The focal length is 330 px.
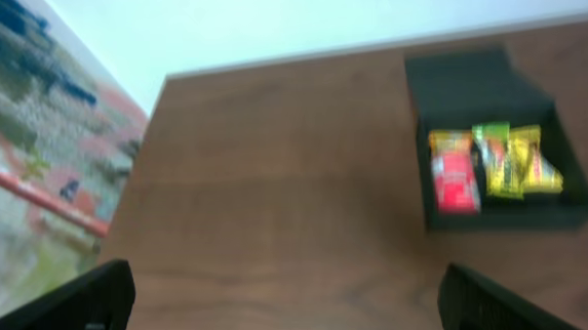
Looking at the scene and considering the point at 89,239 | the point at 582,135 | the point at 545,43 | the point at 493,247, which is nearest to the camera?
the point at 493,247

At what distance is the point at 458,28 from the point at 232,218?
2.159ft

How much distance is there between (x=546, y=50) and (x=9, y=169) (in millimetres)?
1194

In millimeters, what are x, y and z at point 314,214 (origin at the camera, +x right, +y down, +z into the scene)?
(36, 89, 602)

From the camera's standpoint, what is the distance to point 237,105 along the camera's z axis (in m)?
0.804

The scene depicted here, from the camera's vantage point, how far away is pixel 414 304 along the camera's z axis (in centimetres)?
48.8

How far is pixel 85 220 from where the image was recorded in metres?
0.930

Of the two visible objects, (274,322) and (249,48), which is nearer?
(274,322)

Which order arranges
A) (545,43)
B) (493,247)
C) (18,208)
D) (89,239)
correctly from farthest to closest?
(89,239) > (18,208) > (545,43) > (493,247)

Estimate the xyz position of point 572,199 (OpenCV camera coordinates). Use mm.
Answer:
(393, 49, 480)

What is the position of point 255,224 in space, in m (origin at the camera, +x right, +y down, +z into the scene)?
(-0.073, 0.111, 0.617)

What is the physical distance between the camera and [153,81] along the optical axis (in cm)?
100.8

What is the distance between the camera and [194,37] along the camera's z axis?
85.6cm

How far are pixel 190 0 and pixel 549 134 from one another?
2.533 ft

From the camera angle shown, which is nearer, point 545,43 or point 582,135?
point 582,135

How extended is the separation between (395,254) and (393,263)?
15 mm

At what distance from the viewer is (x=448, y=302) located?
0.298 feet

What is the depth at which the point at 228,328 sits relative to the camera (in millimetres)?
528

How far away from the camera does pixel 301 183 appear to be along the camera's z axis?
64.3 cm

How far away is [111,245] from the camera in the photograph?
666mm

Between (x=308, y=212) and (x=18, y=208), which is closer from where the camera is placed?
(x=308, y=212)

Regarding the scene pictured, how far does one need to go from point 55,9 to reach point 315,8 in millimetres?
673

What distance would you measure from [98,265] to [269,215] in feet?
1.190
